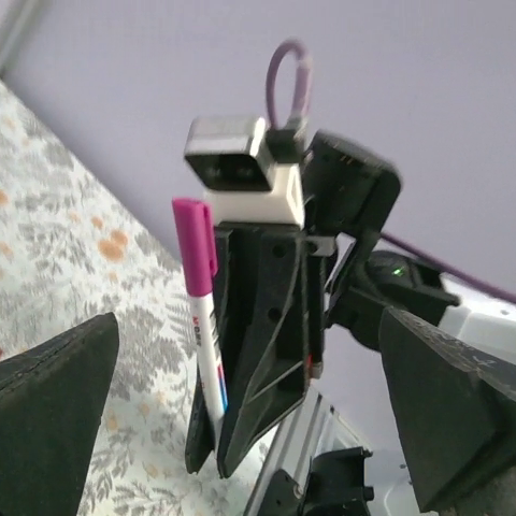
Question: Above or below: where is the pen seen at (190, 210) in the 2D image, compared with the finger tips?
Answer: Above

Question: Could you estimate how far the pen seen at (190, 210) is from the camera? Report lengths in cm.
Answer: 17.3 centimetres

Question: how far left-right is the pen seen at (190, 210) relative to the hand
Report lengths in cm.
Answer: Left: 2.2 centimetres

